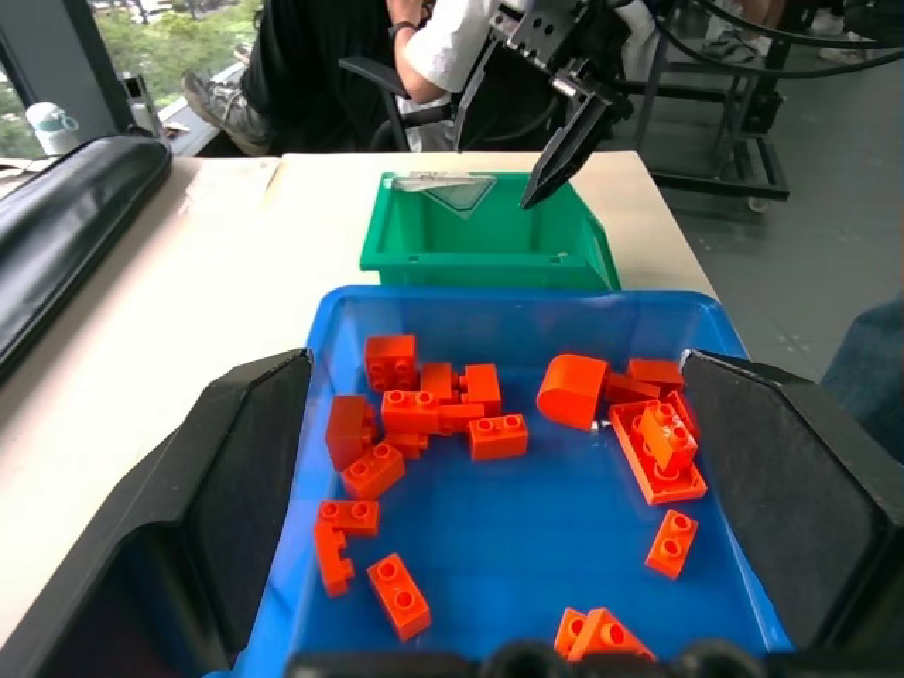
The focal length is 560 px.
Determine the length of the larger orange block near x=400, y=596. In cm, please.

3.3

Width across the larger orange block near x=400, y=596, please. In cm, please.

1.6

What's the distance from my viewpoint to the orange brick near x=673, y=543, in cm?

25.6

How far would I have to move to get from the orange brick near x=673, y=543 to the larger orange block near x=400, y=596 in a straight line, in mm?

126

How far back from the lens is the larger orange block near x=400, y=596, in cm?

23.5

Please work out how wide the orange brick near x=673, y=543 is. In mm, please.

15

